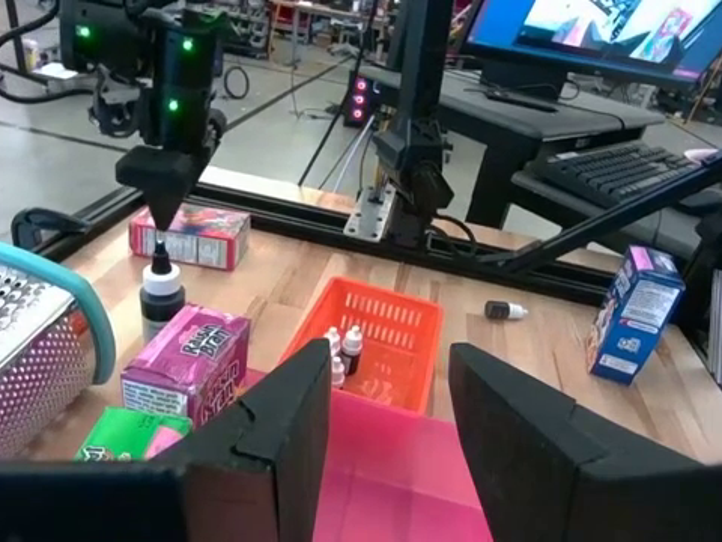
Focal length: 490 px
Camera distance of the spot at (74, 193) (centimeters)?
250.6 centimeters.
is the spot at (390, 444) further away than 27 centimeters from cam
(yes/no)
Yes.
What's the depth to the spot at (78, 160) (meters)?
2.853 meters.
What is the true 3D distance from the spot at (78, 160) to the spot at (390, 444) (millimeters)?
3136 millimeters.
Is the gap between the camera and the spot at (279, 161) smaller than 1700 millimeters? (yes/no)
No.
